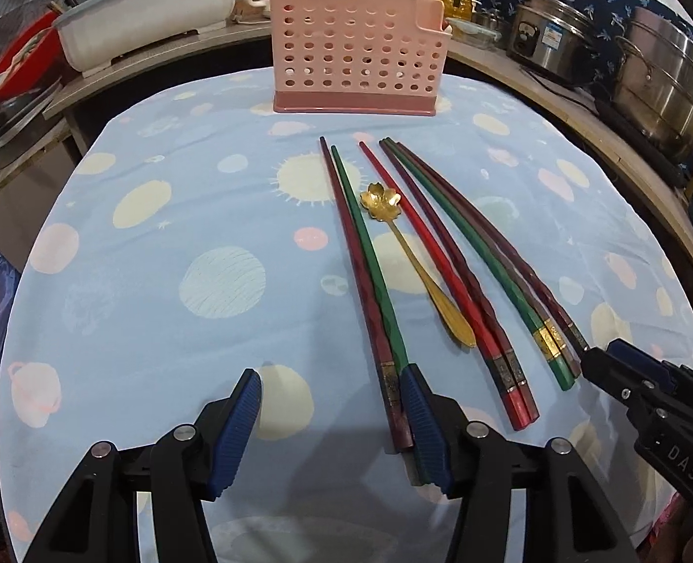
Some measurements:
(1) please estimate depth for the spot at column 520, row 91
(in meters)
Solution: 0.412 m.
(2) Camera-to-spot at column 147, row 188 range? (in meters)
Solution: 0.196 m.
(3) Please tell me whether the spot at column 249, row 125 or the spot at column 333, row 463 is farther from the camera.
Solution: The spot at column 249, row 125.
